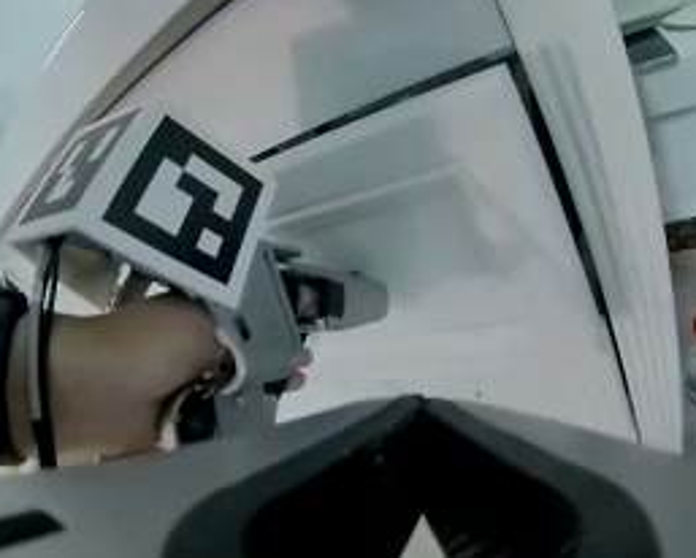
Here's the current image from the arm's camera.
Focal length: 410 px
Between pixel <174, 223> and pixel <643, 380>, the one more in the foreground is pixel <174, 223>.
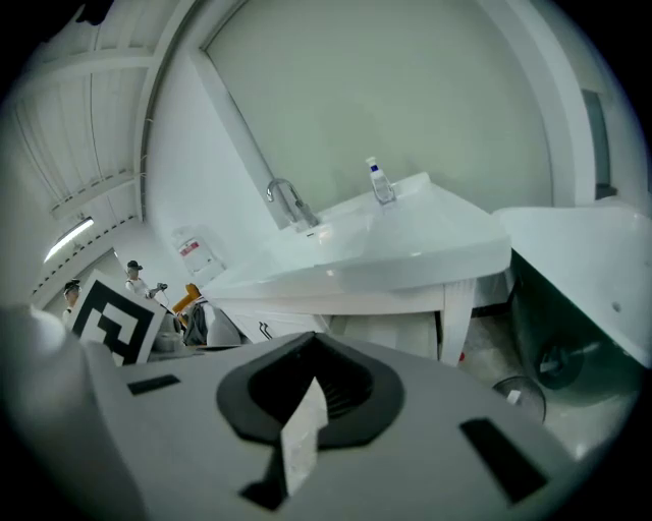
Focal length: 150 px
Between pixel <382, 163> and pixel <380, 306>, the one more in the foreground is pixel <380, 306>.
